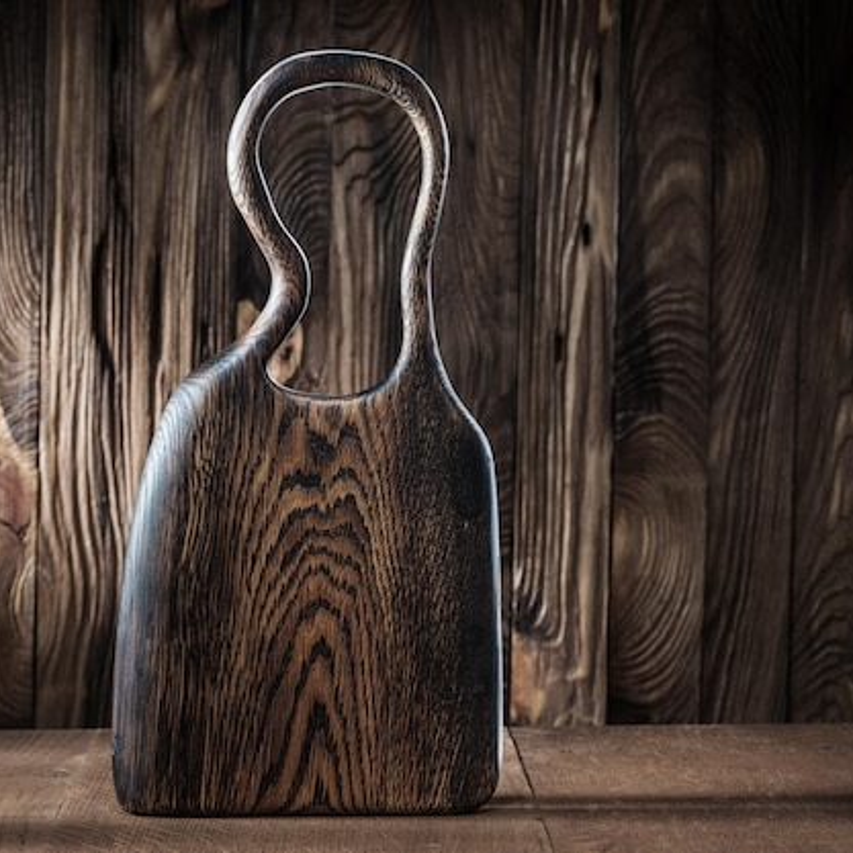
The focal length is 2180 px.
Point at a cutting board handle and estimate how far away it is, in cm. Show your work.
Location: (275, 228)
Edges: (328, 52), (397, 371)
Size in the image = sqrt((397 - 328)^2 + (371 - 52)^2) = 326 px
True size: about 16.8 cm
Depth = focal length * true size / size in the image = 2180 * 16.8 / 326 = 112.3 cm
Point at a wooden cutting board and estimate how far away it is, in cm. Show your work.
Location: (316, 555)
Edges: (291, 813), (346, 52)
Size in the image = sqrt((346 - 291)^2 + (813 - 52)^2) = 763 px
True size: about 38.9 cm
Depth = focal length * true size / size in the image = 2180 * 38.9 / 763 = 111.1 cm
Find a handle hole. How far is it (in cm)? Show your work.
Location: (342, 232)
Edges: (338, 395), (342, 88)
Size in the image = sqrt((342 - 338)^2 + (395 - 88)^2) = 307 px
True size: about 18.3 cm
Depth = focal length * true size / size in the image = 2180 * 18.3 / 307 = 129.9 cm
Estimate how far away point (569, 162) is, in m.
1.298
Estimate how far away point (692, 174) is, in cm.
130.5
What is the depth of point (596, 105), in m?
1.298
